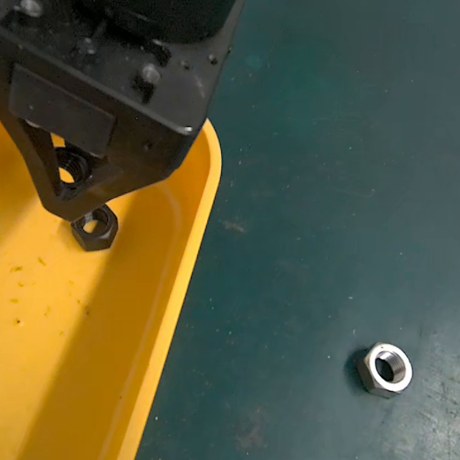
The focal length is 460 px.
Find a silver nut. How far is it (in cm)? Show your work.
Position in the image: (384, 364)
Edge pixels: (366, 389), (404, 352)
Apparent size = sqrt((404 - 366)**2 + (389 - 352)**2) = 53 px
True size ~ 2.9 cm
Distance = focal length * true size / apparent size = 460 * 2.9 / 53 = 25.2 cm
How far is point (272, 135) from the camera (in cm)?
32.4
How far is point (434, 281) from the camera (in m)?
0.282
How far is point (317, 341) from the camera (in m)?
0.258
